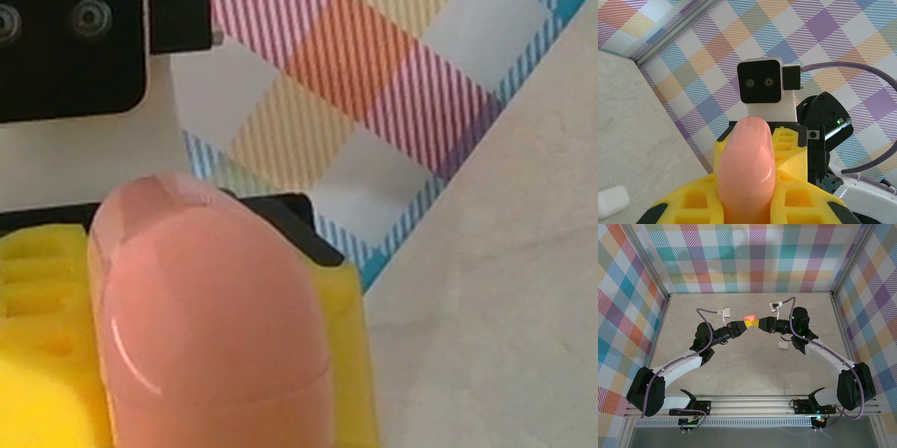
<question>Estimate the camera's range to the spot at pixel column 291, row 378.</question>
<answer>I'd estimate 2.9 in.</answer>
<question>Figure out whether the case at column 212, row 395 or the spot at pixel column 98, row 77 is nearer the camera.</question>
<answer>The case at column 212, row 395 is closer to the camera.</answer>
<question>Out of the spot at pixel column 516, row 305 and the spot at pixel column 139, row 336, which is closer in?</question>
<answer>The spot at pixel column 139, row 336 is nearer.</answer>
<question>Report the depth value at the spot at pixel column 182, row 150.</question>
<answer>I'd estimate 7.4 in.</answer>
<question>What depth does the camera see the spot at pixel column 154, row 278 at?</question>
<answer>The depth is 3.0 in.</answer>
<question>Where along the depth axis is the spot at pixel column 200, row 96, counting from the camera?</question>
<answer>It's roughly 27.8 in from the lens.</answer>
